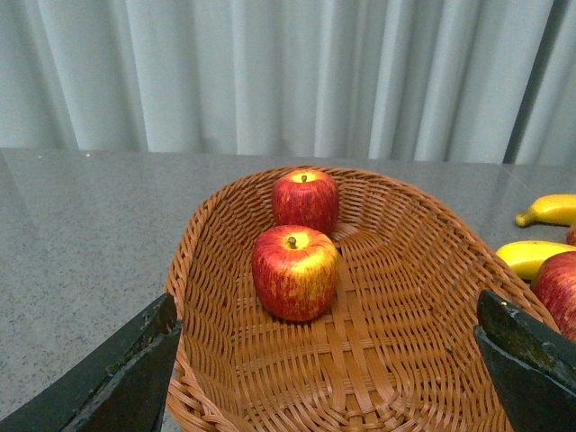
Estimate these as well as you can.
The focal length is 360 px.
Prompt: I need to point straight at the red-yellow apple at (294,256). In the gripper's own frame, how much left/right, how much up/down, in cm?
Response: left 0.4 and down 8.2

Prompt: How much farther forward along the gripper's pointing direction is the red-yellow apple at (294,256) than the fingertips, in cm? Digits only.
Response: 13.4

